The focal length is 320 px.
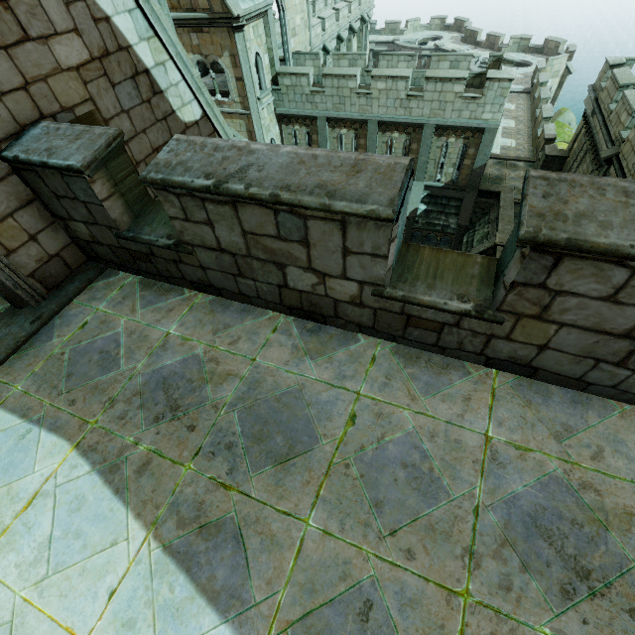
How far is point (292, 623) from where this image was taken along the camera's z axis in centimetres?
219

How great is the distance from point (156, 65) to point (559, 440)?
726cm

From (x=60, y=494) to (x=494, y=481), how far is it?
148 inches

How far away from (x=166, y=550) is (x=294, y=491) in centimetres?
107

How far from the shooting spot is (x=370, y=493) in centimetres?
264

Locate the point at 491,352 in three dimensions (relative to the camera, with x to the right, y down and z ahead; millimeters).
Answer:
(1688, 341, 3078)

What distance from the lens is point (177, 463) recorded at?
2902 millimetres

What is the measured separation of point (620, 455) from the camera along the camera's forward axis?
106 inches

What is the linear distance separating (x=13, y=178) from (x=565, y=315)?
19.2 feet

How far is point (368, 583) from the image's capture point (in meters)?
2.29

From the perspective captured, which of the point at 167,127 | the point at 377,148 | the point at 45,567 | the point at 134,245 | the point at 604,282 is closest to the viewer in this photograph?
the point at 604,282

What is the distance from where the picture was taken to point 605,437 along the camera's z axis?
278cm

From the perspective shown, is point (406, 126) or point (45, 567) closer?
point (45, 567)

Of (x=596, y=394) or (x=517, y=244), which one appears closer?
(x=517, y=244)

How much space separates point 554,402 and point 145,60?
7.04m

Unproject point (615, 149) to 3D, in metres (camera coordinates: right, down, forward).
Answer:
(12.32, -6.95, 13.12)

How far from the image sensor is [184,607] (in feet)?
7.48

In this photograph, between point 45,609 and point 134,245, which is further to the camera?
point 134,245

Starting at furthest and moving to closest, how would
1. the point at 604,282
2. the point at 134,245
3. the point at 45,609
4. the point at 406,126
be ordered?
1. the point at 406,126
2. the point at 134,245
3. the point at 45,609
4. the point at 604,282

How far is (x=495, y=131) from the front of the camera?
16750mm

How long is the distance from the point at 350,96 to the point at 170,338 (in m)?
19.5

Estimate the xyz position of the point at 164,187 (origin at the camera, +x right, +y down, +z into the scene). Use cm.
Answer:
(-143, -122, 296)

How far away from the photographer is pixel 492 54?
17.1 m
